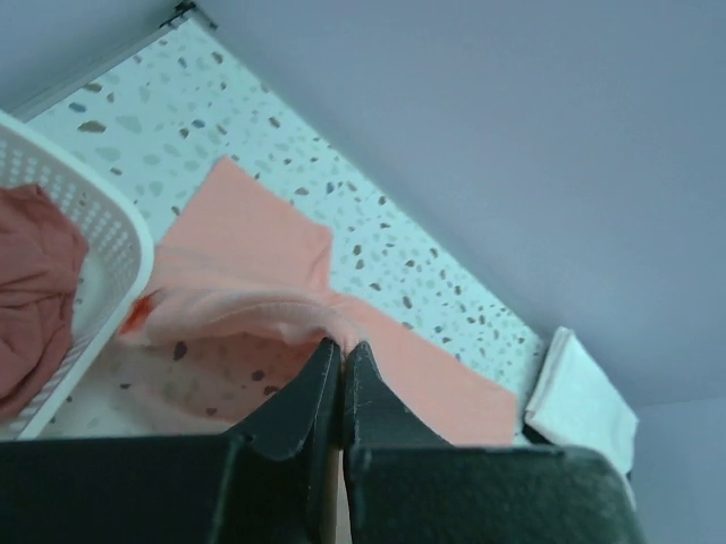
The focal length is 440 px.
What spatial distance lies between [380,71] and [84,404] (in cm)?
52.7

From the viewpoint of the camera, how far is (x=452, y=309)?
2.428ft

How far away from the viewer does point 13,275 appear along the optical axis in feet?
1.114

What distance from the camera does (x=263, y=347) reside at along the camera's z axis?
0.511 m

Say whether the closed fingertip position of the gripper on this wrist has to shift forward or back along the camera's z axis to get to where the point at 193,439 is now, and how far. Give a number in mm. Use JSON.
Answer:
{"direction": "back", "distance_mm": 115}

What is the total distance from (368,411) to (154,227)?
0.468 meters

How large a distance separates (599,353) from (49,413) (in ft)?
3.018

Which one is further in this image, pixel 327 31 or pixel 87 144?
pixel 327 31

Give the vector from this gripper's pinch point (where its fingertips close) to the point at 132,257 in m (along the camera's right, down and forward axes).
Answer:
(-0.202, -0.040, 0.238)

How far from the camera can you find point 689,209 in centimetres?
61.0

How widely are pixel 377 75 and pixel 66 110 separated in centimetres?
38.0

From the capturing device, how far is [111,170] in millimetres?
474

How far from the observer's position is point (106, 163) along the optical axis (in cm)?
47.3

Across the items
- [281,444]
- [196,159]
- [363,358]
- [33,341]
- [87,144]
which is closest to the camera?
[281,444]

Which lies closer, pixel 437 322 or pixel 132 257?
pixel 132 257

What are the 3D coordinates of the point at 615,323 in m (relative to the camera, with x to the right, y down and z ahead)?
(0.461, 0.090, 0.826)

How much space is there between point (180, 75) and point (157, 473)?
0.650 metres

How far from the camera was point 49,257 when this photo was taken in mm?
370

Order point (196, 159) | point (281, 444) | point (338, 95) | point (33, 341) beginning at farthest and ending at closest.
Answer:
point (338, 95) > point (196, 159) > point (33, 341) > point (281, 444)

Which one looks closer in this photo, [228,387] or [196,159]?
[228,387]

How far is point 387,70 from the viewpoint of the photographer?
0.605 metres

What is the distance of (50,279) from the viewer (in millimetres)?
359

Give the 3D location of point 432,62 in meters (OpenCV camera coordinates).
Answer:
(0.082, -0.280, 0.577)

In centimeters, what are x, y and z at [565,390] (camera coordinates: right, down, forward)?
(33.7, 19.8, 76.0)

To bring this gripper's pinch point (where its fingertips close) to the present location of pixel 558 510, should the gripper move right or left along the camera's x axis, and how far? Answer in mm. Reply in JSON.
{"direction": "right", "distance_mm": 21}

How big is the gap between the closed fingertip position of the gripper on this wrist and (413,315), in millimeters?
540

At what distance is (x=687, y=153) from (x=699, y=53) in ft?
0.410
